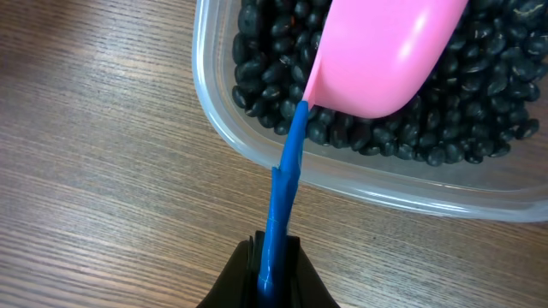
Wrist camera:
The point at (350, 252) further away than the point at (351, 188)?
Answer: Yes.
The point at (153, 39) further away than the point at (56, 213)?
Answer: No.
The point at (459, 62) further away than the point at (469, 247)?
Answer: No.
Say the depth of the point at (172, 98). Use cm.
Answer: 17.5
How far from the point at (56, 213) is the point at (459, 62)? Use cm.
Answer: 26.7
